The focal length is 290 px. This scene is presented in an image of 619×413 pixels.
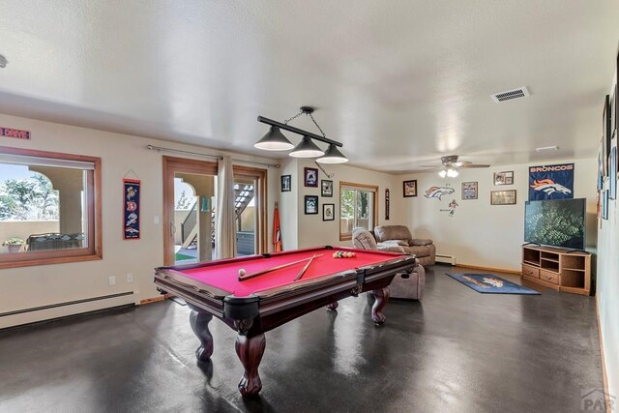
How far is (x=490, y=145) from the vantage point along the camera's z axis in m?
4.57

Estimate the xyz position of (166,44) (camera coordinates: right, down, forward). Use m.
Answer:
(-0.88, -1.01, 1.82)

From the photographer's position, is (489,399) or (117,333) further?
(117,333)

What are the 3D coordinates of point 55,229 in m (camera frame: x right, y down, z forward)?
(-3.25, 0.30, 3.75)

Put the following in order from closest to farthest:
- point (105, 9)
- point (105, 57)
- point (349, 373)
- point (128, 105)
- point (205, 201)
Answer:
1. point (105, 9)
2. point (105, 57)
3. point (349, 373)
4. point (128, 105)
5. point (205, 201)

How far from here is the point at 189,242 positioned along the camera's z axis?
5203 mm

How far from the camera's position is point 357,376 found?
93.2 inches

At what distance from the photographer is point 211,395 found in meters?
2.14

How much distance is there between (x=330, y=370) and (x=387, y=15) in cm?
256

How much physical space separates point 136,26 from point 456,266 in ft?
24.6

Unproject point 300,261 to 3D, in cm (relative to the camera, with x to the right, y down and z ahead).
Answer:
(-10, 60, 321)

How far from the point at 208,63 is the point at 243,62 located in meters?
0.25

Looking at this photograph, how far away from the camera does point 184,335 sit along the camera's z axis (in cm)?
317

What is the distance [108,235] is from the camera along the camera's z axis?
395 centimetres

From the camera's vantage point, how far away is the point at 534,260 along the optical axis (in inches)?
227

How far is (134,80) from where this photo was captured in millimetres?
2346

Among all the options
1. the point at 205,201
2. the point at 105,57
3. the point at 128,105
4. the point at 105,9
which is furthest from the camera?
the point at 205,201

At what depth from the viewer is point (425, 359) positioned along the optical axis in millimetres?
2645

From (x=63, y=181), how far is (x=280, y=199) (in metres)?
3.40

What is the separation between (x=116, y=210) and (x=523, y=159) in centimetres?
710

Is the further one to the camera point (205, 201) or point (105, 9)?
point (205, 201)

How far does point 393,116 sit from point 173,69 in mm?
2204

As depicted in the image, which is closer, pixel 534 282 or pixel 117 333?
pixel 117 333
